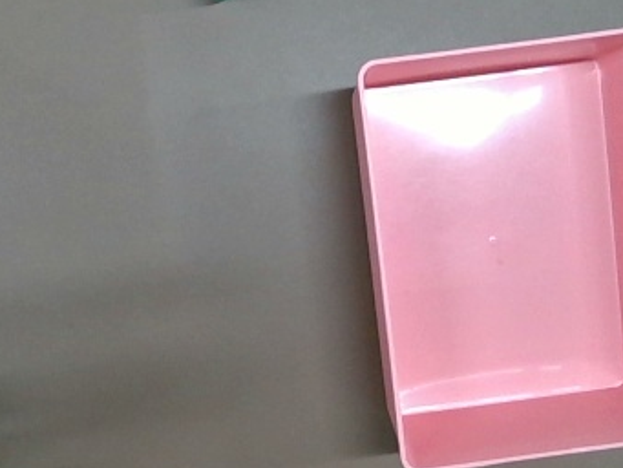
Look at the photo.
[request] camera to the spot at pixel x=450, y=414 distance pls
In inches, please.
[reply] 25.7 in
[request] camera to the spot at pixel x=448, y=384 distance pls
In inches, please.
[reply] 26.1 in
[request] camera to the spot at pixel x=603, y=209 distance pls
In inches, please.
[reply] 25.9 in
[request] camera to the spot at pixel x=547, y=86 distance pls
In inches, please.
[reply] 25.3 in
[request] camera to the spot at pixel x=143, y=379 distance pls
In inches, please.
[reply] 25.2 in
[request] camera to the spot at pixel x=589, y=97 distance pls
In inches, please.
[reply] 25.5 in
